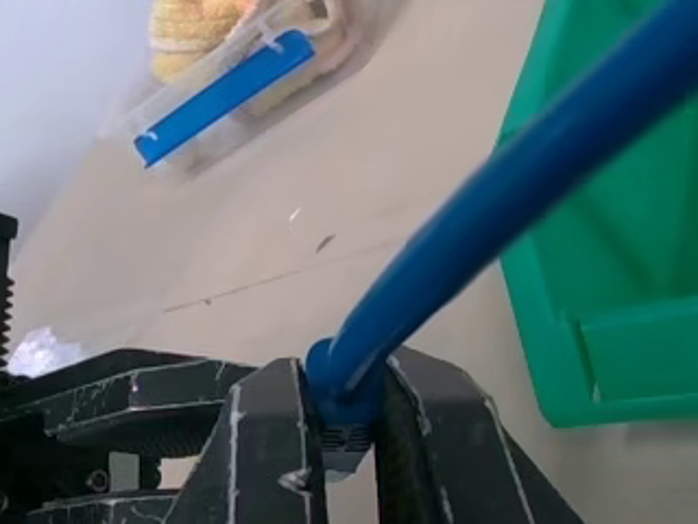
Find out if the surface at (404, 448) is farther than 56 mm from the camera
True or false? true
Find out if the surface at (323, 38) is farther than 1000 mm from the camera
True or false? false
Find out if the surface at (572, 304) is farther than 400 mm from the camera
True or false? false
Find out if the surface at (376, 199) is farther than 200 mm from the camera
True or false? true
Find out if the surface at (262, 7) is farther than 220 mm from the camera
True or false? true
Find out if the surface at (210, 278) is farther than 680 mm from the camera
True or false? false
